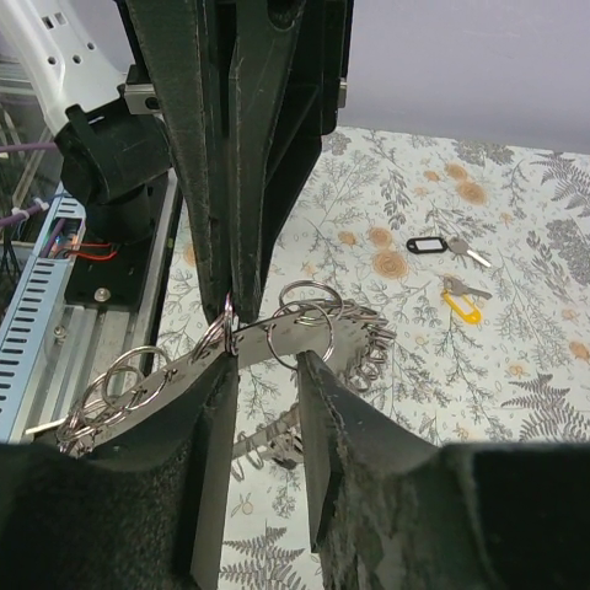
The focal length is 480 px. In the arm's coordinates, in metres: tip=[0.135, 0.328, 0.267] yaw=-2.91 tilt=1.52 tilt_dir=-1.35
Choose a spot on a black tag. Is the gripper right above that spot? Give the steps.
Black tag: at (418, 245)
Spot straight below the gripper: (235, 534)
Error right in the image ≈ 0.192 m
Error up in the image ≈ 0.301 m
Image right, in the arm's axes = (cos(yaw), sin(yaw)) = (cos(-2.91), sin(-2.91)) = (-0.973, -0.230)
Image up, in the arm's axes = (-sin(yaw), cos(yaw)) = (0.230, -0.973)
Move = error right × image right + error up × image up = 0.192 × (-0.973, -0.230) + 0.301 × (0.230, -0.973) = (-0.118, -0.337) m
Target = tip + move = (0.135, 0.328) + (-0.118, -0.337) = (0.017, -0.009) m
Distance to move = √((-0.118)² + (-0.337)²) = 0.357 m
Lined up (within 0.02 m)? 0.357 ≥ 0.02, so no
